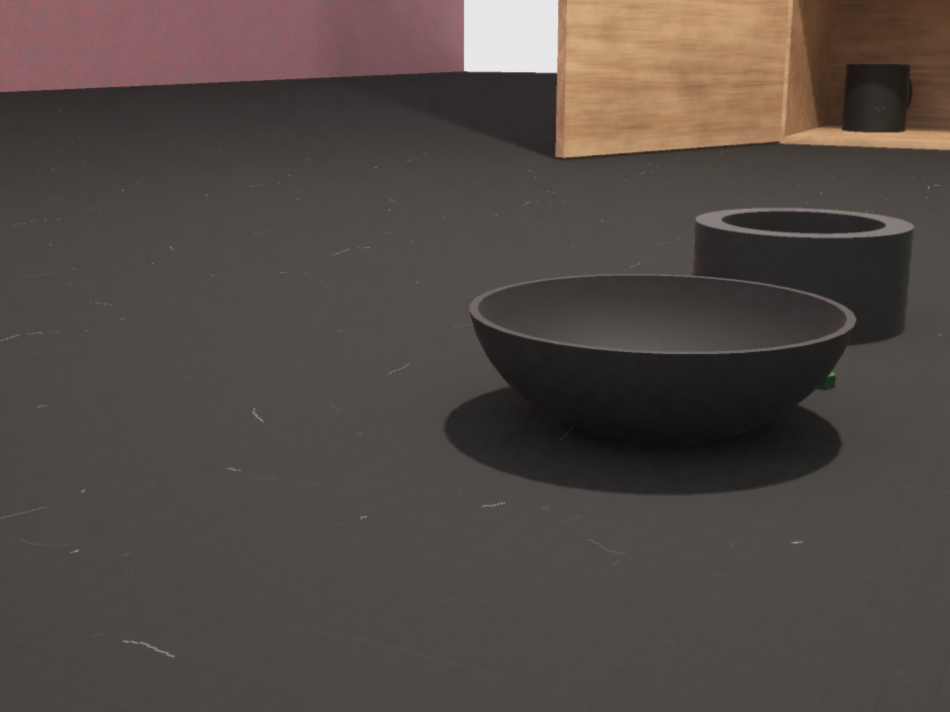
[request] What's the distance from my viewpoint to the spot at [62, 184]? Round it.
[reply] 46 inches
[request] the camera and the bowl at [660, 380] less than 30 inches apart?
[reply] yes
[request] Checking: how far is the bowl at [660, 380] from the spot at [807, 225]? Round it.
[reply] 11 inches
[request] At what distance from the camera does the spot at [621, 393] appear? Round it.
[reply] 15 inches
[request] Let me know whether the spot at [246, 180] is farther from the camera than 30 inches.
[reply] yes
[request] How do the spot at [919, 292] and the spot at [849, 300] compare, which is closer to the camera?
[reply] the spot at [849, 300]
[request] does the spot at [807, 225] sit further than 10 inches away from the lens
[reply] yes
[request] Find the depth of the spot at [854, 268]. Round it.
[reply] 22 inches
